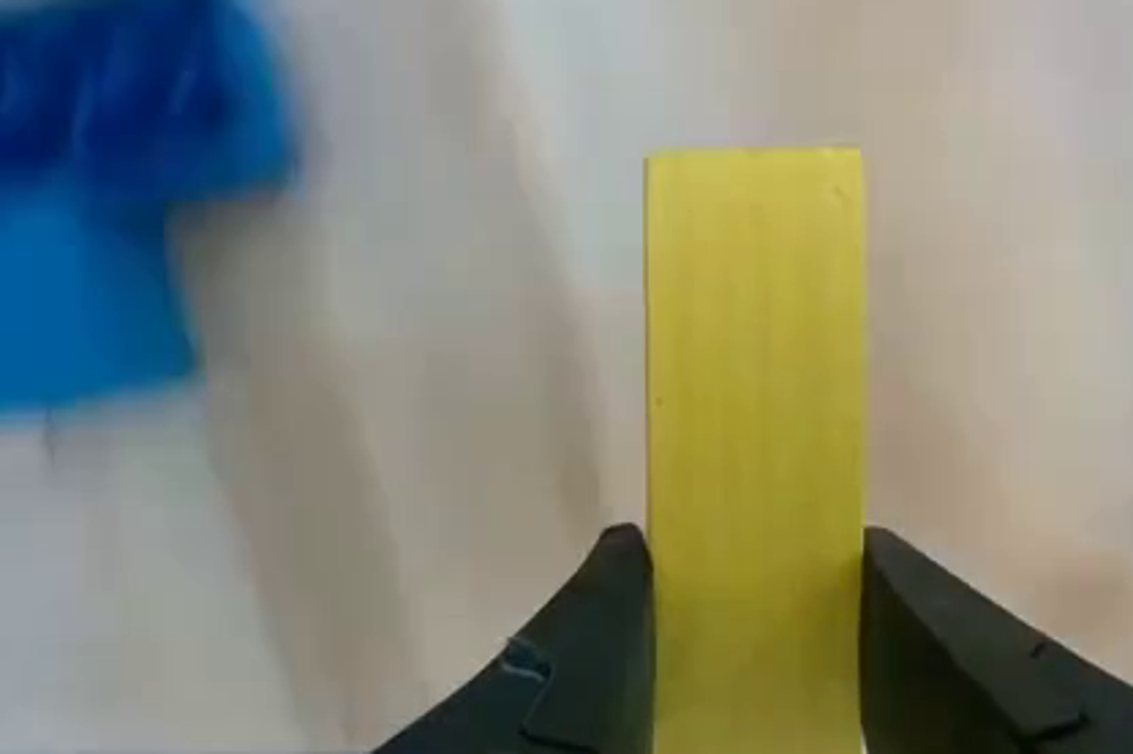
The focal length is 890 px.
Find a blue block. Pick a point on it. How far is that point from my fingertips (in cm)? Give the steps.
Where the fingertips would meet: at (769, 578), depth ~ 10.9 cm
Blue block: at (28, 121), depth ~ 12.3 cm
Ahead = object depth - fingertip depth = 12.3 - 10.9 = 1.4 cm
Right of the fingertips ~ -10.3 cm
Down from the fingertips ~ -6.2 cm
Total distance = sqrt(ahead**2 + right**2 + down**2) = sqrt(1.4**2 + (-10.3)**2 + (-6.2)**2) = 12.1 cm
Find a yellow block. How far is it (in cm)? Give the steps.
Location: (755, 303)
Opposite edges: (649, 472), (862, 472)
Apparent size = 862 - 649 = 213 px
Physical size ~ 2.3 cm
Distance = focal length * physical size / apparent size = 890 * 2.3 / 213 = 9.6 cm
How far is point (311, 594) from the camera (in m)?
0.154
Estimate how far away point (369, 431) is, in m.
0.153
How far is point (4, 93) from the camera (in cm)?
12.3
